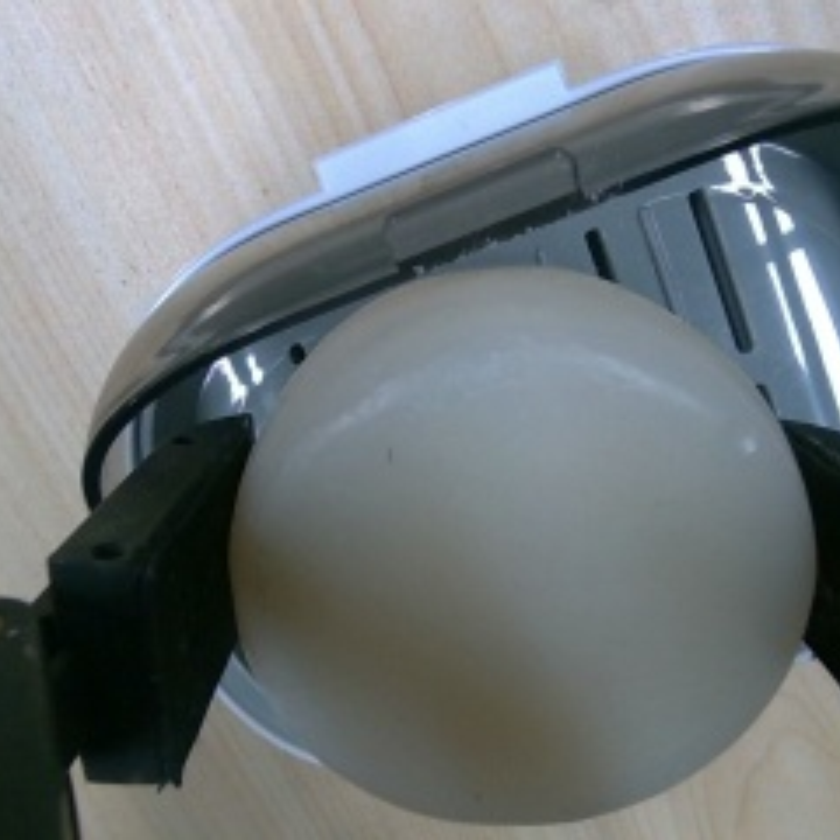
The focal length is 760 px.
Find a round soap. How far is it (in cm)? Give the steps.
Pixel: (523, 554)
Endpoints: (232, 546), (813, 546)
Apparent span = 813 - 232 = 581 px
Actual span ~ 6.3 cm
Distance from the camera = focal length * actual span / apparent span = 760 * 6.3 / 581 = 8.2 cm
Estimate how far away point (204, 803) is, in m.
0.18
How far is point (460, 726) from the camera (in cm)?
8.3
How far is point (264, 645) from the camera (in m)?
0.09
